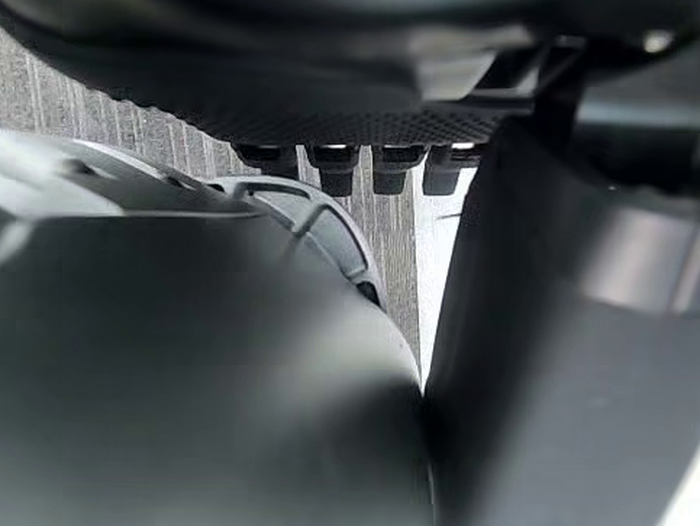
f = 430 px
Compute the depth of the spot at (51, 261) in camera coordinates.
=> 2.9 inches
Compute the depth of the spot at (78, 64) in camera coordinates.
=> 2.4 inches
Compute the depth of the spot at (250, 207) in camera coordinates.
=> 5.5 inches
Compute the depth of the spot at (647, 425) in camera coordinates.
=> 2.1 inches
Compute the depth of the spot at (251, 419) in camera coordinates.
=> 2.7 inches
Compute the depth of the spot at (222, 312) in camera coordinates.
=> 3.3 inches
